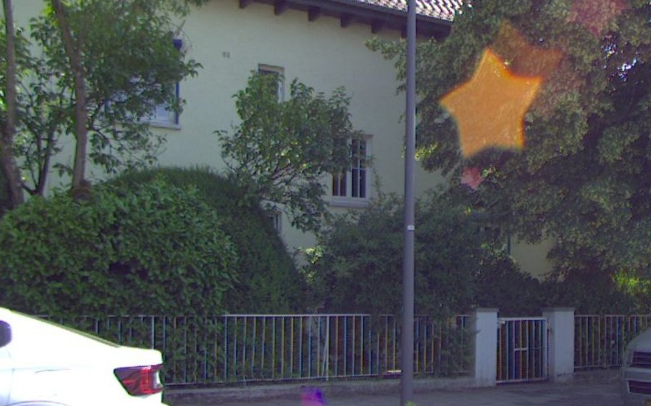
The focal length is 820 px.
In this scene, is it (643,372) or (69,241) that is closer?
(643,372)

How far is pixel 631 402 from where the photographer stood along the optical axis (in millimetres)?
8765

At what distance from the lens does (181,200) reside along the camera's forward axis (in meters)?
10.9

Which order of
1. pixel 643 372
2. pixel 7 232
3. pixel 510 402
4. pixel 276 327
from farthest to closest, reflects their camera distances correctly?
pixel 276 327
pixel 510 402
pixel 7 232
pixel 643 372

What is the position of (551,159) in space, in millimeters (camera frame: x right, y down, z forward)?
(3932, -721, 14125)

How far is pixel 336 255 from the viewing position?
1198 centimetres

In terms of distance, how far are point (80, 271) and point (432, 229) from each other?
4.88 metres

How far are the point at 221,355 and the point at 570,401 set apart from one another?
468 centimetres

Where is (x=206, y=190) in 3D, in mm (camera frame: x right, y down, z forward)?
(-1680, -154, 12002)

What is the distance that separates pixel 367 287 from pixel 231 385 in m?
2.40

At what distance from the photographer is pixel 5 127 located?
10048mm

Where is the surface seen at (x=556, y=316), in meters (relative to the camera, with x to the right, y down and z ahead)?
(3.81, 1.78, 13.16)

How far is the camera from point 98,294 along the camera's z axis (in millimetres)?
10054

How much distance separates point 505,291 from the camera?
1439 centimetres

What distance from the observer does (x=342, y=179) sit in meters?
18.5

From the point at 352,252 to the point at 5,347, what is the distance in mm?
7047

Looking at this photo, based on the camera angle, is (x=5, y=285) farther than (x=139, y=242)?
No

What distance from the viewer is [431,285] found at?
1201 centimetres

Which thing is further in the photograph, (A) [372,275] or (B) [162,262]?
(A) [372,275]

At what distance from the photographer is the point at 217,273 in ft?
35.7

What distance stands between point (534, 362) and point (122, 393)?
1008cm

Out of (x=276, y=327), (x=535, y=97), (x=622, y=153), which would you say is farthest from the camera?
(x=622, y=153)

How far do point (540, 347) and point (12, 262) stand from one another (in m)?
8.11
